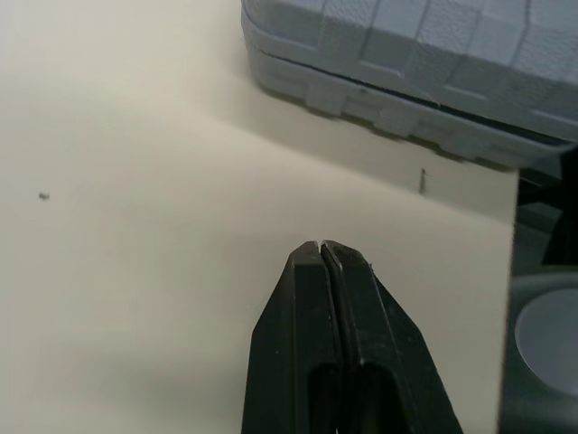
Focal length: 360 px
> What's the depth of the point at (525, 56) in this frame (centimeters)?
8.8 cm
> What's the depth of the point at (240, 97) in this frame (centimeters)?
13.3 cm
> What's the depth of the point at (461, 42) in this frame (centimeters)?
8.9 cm
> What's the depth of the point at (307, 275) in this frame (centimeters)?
7.3 cm
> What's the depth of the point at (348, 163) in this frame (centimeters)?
12.8 cm
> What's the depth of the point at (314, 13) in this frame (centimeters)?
9.3 cm
